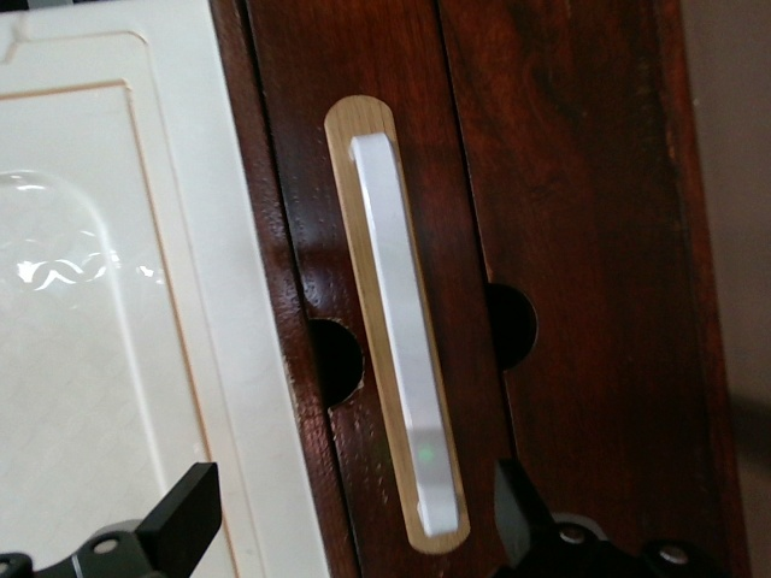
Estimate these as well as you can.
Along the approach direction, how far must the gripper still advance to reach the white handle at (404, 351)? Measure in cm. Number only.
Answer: 1.9
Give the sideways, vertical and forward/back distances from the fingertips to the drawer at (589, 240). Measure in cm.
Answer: right: 10.4; up: 6.8; forward: 6.1
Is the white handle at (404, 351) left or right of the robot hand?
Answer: right
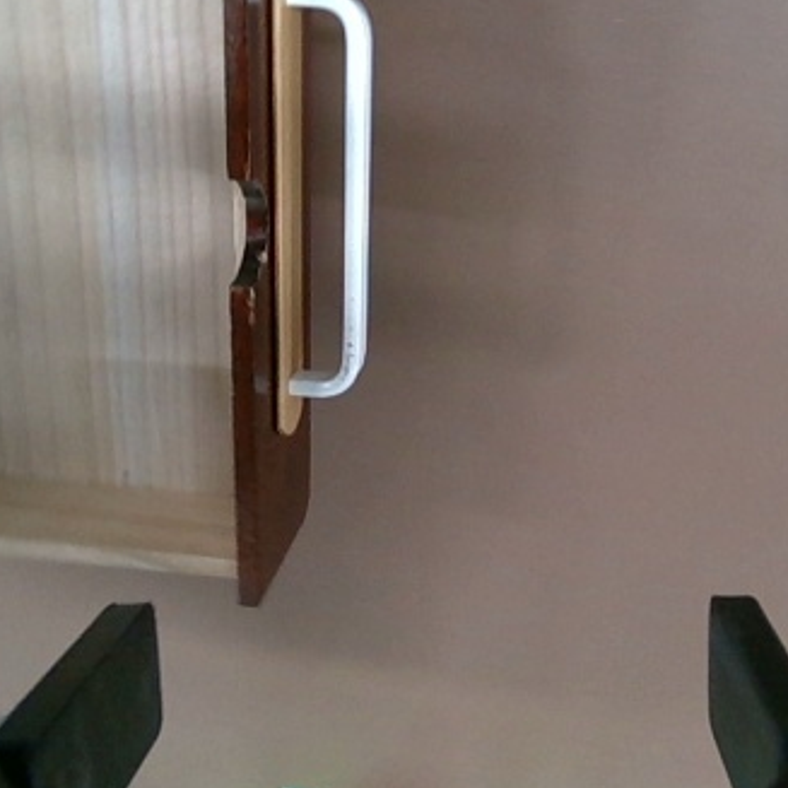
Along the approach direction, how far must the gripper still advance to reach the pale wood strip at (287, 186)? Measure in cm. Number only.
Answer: 24.8
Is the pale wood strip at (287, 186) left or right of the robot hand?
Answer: left
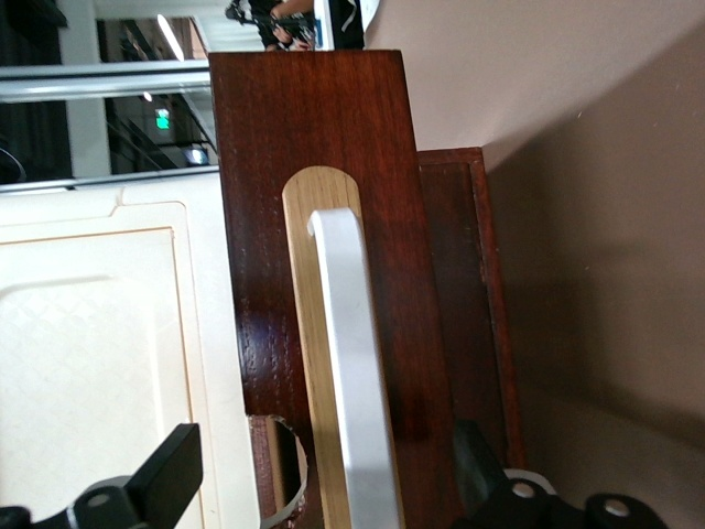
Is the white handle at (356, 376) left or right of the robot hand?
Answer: right
